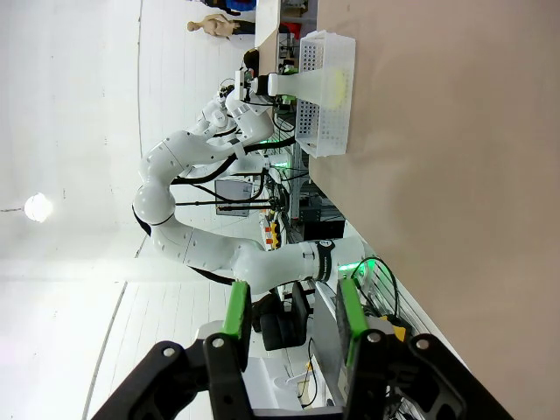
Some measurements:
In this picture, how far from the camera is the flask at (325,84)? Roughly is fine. ~64 cm.
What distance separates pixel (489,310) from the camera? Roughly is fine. ~30 cm.
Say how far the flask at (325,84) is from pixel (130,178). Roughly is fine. ~457 cm.
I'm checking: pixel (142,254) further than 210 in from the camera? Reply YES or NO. NO.
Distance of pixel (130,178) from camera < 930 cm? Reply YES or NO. YES.
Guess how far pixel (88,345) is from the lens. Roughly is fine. ~254 cm.
